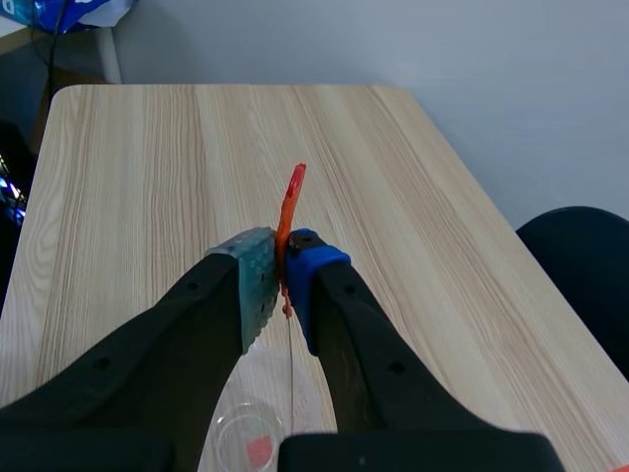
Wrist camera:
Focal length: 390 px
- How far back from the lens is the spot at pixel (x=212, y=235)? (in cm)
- Looks like 44.4 cm.
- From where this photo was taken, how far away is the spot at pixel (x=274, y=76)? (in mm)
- It's about 790 mm away.
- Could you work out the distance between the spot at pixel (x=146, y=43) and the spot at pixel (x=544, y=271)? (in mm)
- ~866 mm
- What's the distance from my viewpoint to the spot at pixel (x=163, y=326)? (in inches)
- About 2.9 in from the camera.
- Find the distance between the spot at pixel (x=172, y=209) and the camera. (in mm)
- Looks like 459 mm.
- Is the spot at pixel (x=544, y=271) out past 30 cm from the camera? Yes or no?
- Yes
